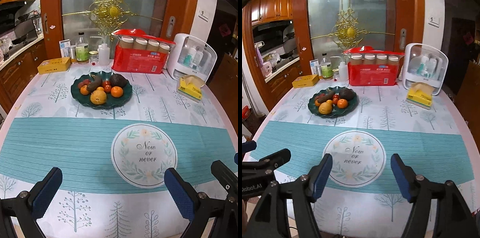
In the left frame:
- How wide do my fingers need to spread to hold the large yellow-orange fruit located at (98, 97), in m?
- It's about 0.054 m across.
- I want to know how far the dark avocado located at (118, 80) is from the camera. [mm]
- Close to 441 mm.
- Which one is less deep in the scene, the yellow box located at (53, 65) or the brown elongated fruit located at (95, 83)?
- The brown elongated fruit sits closer.
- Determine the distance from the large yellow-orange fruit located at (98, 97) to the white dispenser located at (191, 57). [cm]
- approx 62.3 cm
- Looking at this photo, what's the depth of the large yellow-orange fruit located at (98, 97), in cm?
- Maybe 38.7 cm.
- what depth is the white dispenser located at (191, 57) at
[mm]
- Approximately 496 mm.
